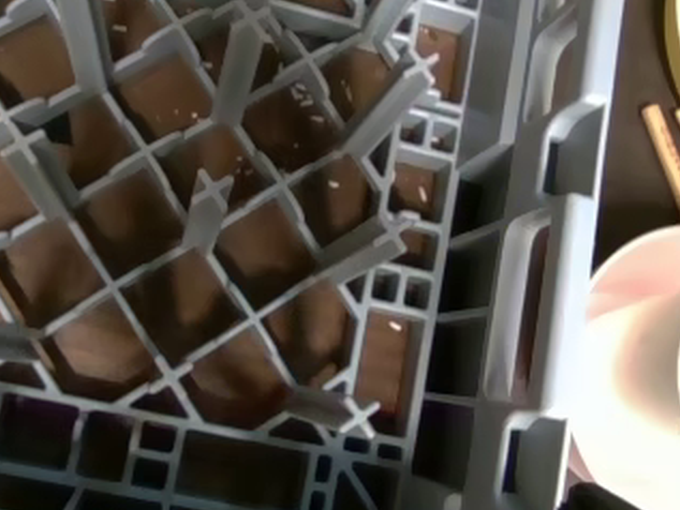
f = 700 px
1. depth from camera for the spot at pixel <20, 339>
0.244 m
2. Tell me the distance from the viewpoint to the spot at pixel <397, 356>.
0.289 m
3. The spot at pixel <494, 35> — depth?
0.297 m
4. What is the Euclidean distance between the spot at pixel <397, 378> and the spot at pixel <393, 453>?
0.030 m
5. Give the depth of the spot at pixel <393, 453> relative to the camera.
0.275 m
